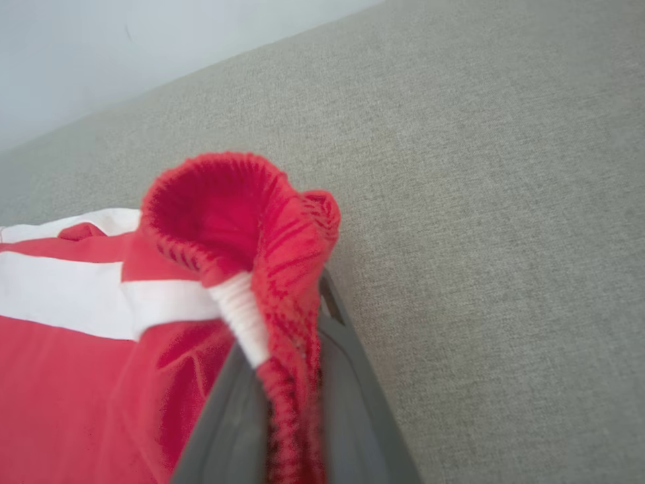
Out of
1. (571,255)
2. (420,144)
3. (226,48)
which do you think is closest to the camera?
(571,255)

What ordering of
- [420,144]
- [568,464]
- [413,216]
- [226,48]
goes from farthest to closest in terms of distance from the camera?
1. [226,48]
2. [420,144]
3. [413,216]
4. [568,464]

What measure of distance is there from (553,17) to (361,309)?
234 millimetres

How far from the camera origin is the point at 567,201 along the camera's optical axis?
6.17 inches

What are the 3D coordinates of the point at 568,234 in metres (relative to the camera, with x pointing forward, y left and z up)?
(0.149, -0.111, 0.003)

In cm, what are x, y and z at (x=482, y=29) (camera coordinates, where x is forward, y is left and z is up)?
(23.7, -11.1, 14.7)

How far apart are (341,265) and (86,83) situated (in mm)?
472

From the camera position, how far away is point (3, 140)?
1.558 feet

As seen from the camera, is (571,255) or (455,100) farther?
(455,100)

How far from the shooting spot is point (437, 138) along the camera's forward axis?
19.6 cm

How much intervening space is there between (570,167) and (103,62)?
51.1 cm

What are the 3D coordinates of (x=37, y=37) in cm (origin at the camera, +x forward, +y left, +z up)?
(38.2, 34.0, 24.6)

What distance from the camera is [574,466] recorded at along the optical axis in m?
0.111

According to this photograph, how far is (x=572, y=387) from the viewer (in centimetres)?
12.3

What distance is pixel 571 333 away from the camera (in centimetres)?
13.1

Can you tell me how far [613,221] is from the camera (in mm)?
147

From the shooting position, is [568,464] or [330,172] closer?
[568,464]

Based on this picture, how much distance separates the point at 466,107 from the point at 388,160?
0.057 m

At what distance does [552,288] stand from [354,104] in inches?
6.53

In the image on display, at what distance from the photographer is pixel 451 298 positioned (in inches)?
5.93

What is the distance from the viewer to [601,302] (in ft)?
0.436

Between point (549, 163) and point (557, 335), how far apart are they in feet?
0.287

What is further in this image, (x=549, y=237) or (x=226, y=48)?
(x=226, y=48)
